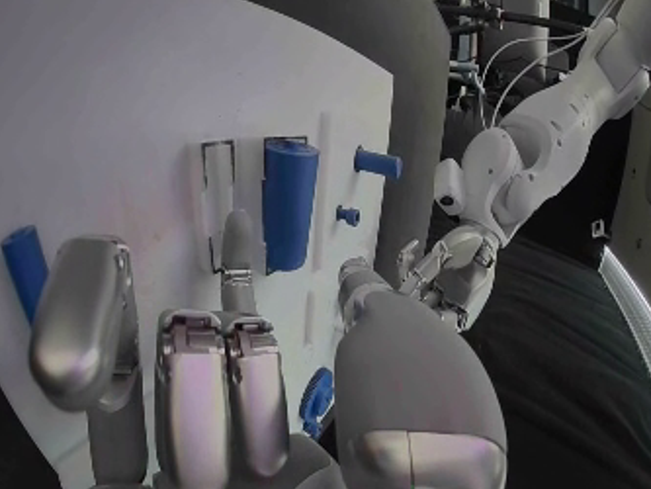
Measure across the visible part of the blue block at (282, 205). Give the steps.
Real size ~ 3.0 cm
Opposite edges: (263, 204), (314, 207)
Apparent size = sqrt((314 - 263)**2 + (207 - 204)**2) = 51 px
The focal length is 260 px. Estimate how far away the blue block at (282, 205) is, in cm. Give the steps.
Distance = focal length * real size / apparent size = 260 * 3.0 / 51 = 15.3 cm
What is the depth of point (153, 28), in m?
0.085
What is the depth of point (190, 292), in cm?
14.2
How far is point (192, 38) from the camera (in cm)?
10.0
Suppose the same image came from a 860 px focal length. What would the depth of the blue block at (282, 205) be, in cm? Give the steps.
Distance = focal length * real size / apparent size = 860 * 3.0 / 51 = 50.6 cm
